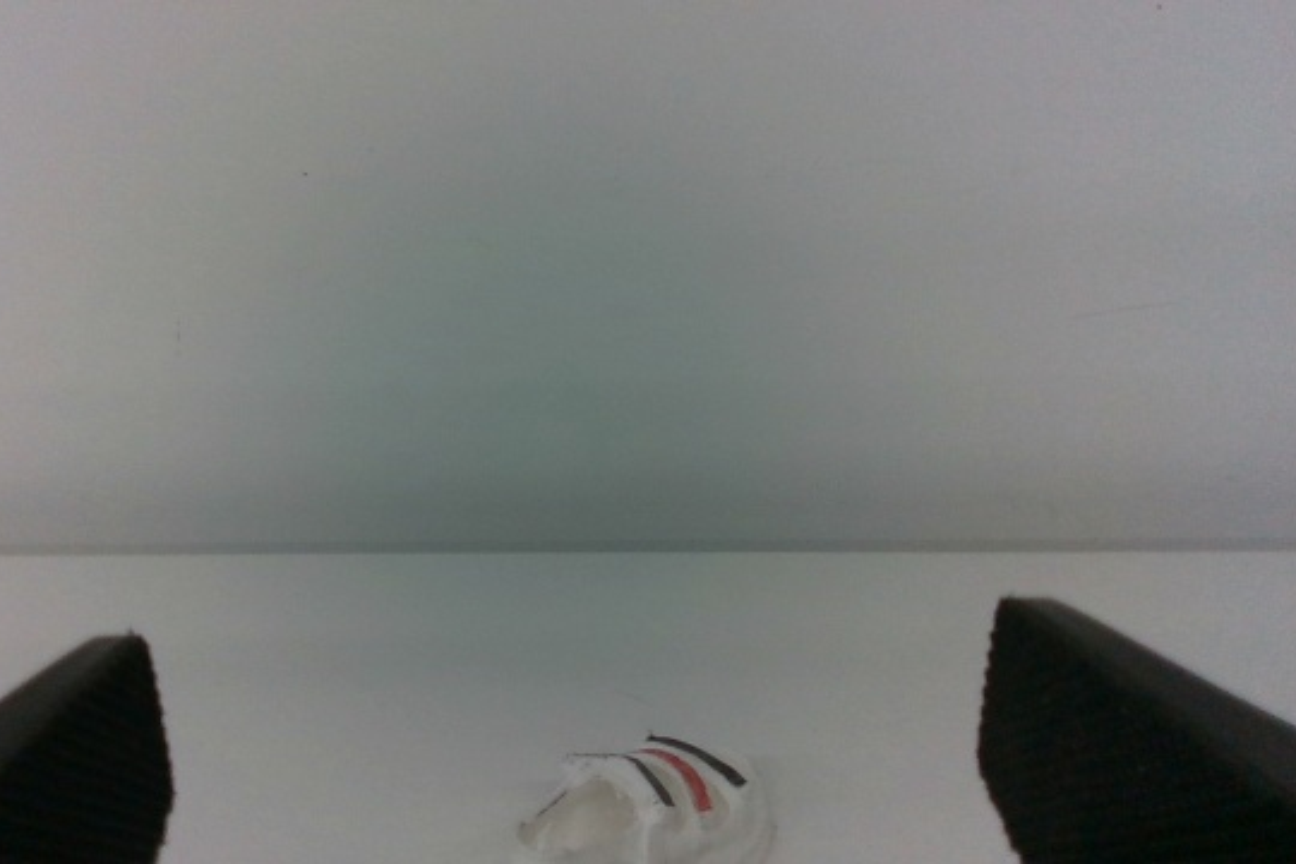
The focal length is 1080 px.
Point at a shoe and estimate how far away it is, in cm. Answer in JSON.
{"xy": [646, 793], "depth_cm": 37.5}
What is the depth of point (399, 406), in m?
0.67
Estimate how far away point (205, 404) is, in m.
0.66
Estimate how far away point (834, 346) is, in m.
0.65
